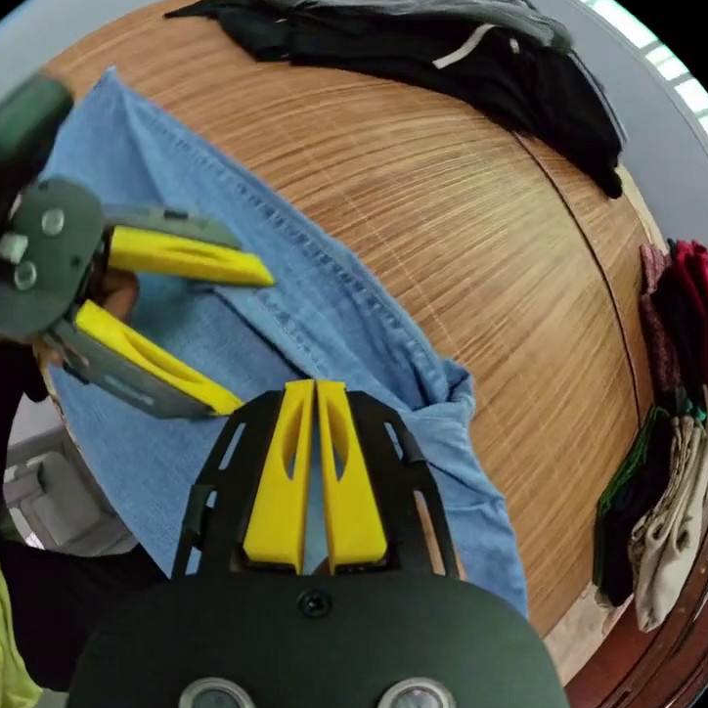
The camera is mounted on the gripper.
the spot at pixel (444,468) → the spot at pixel (131,500) length (mm) = 257
less depth (the spot at pixel (131,500) vs the spot at pixel (510,372)) = spot at pixel (131,500)
measured depth of the spot at pixel (499,580) (mm) = 204
measured depth of the spot at pixel (444,468) (mm) = 202
distance camera to the spot at pixel (241,174) (mm) = 208
the spot at pixel (327,173) distance from the spot at pixel (499,580) (mm) = 443
the spot at pixel (327,173) depth (mm) = 238
